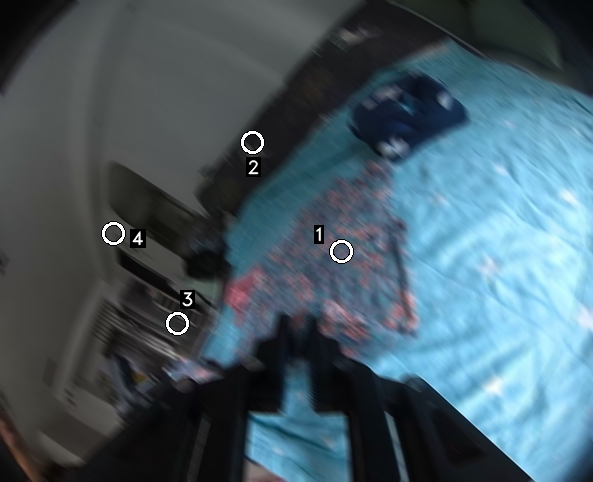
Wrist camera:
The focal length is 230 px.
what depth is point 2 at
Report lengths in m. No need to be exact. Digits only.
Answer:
1.3
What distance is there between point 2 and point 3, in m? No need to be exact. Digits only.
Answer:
3.7
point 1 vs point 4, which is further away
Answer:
point 4
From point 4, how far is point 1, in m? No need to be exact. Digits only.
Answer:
3.7
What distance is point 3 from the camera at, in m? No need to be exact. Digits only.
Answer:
3.8
